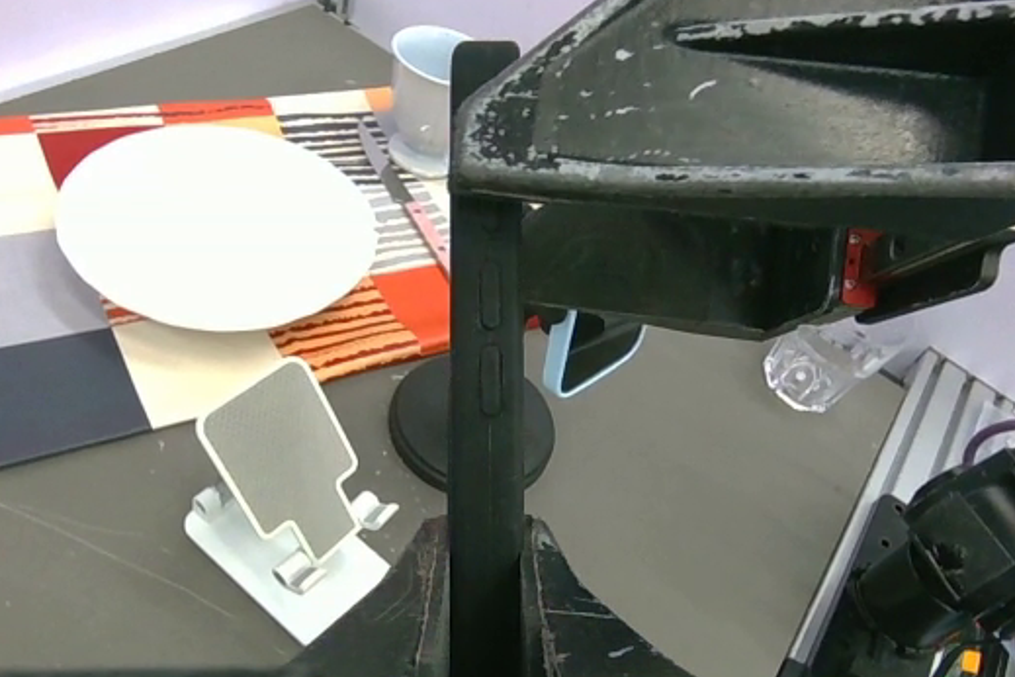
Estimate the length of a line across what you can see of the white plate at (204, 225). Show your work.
True span ≈ 20.4 cm
Edges: (58, 212), (375, 244)
Span in the image = √((375 - 58)² + (244 - 212)²) = 319 px
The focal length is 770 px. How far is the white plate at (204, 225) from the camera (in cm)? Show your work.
Depth = focal length × true span / span in the image = 770 × 20.4 / 319 = 49.2 cm
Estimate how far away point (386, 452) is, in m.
0.491
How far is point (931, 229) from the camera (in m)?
0.103
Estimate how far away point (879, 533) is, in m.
0.545
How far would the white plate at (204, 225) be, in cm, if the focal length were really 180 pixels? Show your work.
Depth = focal length × true span / span in the image = 180 × 20.4 / 319 = 11.5 cm
